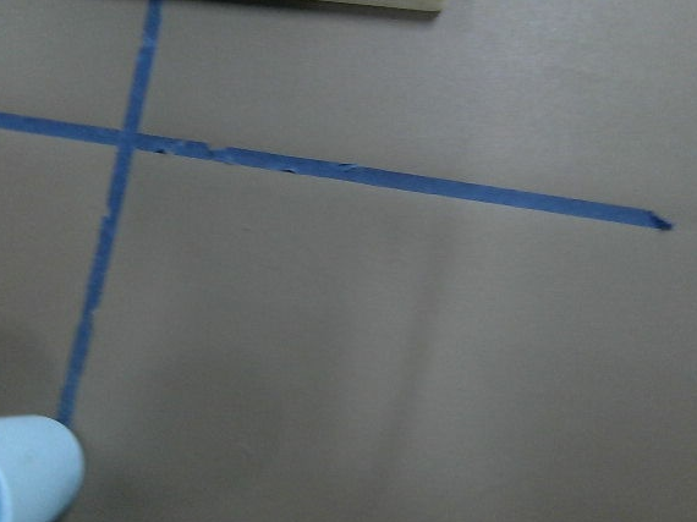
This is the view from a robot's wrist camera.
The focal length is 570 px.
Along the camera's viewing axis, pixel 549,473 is 314 mm out.
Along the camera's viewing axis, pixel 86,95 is 342 mm out.
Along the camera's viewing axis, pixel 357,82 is 336 mm out.
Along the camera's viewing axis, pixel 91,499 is 322 mm out.
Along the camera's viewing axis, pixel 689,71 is 329 mm out.
